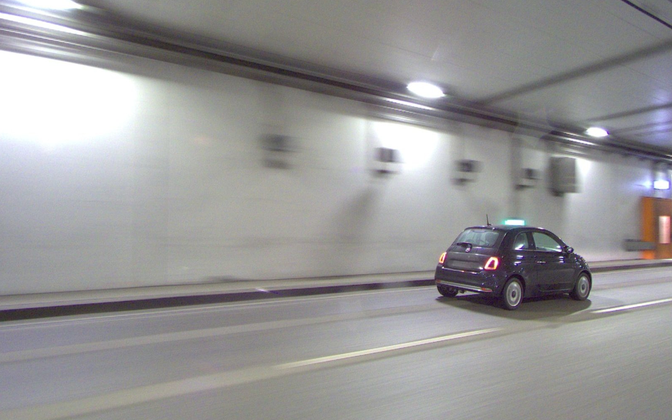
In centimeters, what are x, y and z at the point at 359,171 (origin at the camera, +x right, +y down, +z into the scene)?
(62, -95, 1076)

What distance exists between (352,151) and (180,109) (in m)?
4.31

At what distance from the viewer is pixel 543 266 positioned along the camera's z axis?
26.5 feet

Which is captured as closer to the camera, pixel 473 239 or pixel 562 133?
pixel 473 239

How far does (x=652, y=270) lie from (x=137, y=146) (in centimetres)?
1511

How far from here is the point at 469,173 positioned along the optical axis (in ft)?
40.7

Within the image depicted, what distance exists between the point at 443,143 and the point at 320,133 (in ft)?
14.0

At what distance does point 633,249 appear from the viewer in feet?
61.8

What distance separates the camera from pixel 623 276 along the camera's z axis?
1154 cm

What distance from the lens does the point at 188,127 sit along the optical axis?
27.5 ft

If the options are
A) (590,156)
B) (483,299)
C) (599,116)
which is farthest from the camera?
(590,156)

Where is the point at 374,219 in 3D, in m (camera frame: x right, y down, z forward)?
(1.01, 0.24, 11.02)

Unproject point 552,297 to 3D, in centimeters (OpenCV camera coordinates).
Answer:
(414, 162, 806)

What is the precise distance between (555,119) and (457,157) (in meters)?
5.67

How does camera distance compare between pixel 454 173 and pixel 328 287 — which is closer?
pixel 328 287

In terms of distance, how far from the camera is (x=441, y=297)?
7.60 metres

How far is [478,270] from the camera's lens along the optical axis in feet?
23.4

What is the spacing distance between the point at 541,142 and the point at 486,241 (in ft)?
31.6

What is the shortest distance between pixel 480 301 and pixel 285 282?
3.62 m

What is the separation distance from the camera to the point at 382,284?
28.7 ft

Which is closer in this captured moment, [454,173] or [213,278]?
[213,278]

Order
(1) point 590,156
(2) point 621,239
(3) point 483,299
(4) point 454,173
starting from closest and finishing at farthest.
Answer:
(3) point 483,299 → (4) point 454,173 → (1) point 590,156 → (2) point 621,239

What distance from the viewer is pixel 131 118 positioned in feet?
25.7
